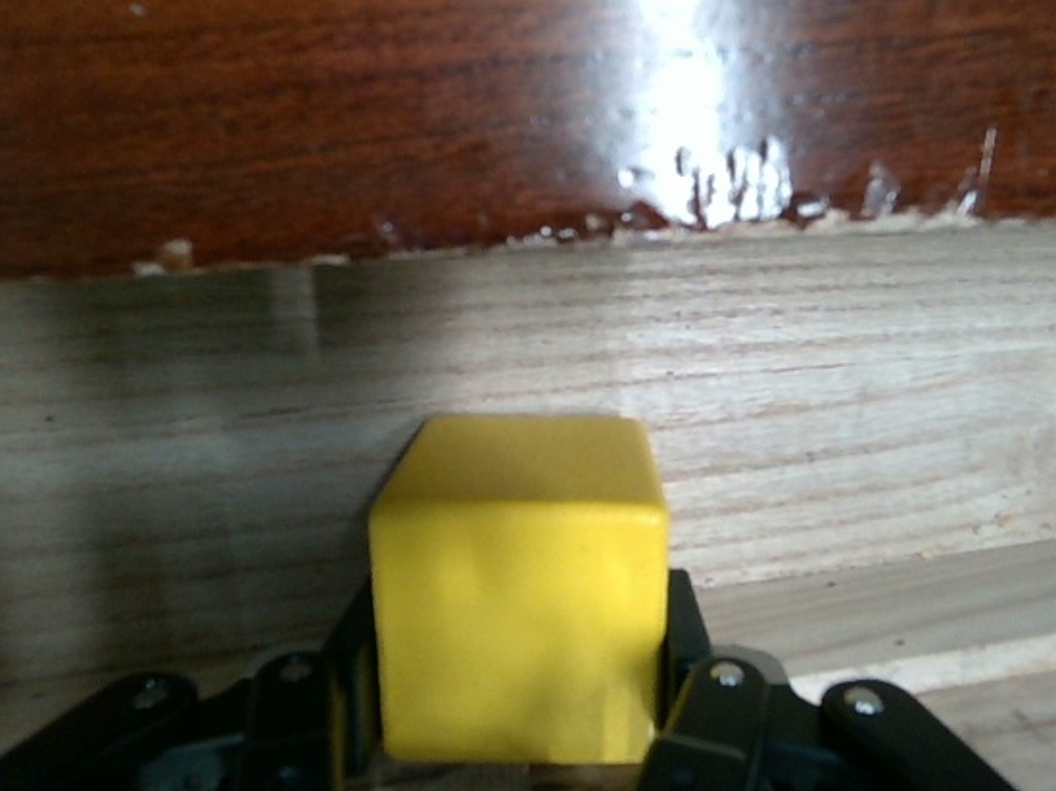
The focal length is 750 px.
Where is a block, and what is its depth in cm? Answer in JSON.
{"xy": [523, 527], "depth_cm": 12.2}
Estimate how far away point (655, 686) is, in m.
0.127
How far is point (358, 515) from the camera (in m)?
0.173
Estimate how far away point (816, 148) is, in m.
0.085
